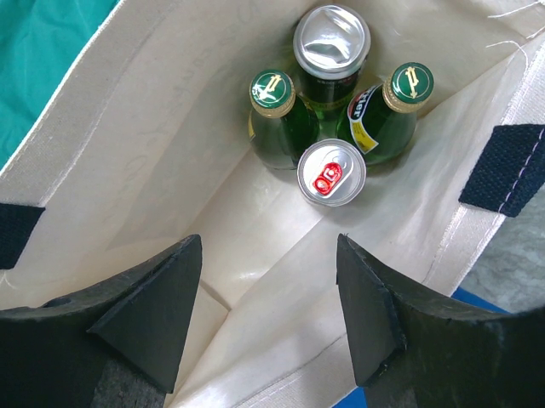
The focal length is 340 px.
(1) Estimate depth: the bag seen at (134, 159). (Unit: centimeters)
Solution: Roughly 21.4 centimeters
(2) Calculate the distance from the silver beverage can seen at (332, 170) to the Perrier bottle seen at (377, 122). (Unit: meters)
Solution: Roughly 0.049 meters
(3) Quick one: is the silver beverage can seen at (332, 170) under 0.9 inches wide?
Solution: No
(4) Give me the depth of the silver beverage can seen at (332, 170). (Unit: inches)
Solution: Roughly 10.0 inches
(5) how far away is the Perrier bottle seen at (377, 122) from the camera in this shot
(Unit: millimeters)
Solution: Roughly 249 millimeters
